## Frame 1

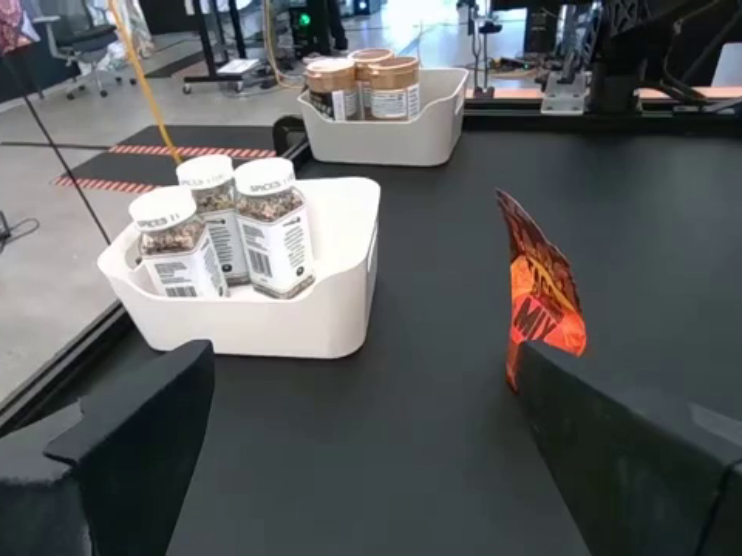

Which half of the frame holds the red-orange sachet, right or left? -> right
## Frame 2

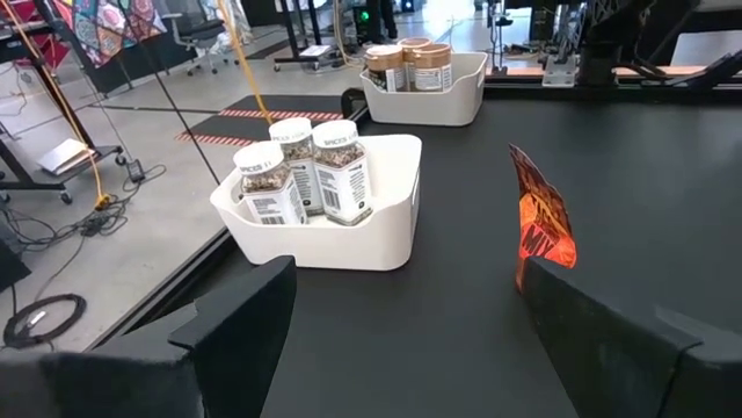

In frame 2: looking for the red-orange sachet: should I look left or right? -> right
